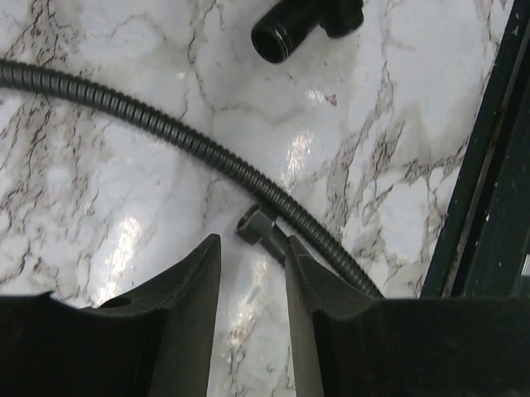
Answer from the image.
the black elbow fitting at (278, 33) distance to camera ... 139 mm.
the black hose at (17, 74) distance to camera ... 155 mm.
the nut at (257, 223) distance to camera ... 173 mm.
the black elbow fitting at (278, 33) left/right of gripper ... Right.
lateral gap to the nut at (257, 223) ... Right 1 mm.
left/right shift for the black hose at (17, 74) ... Left 114 mm.
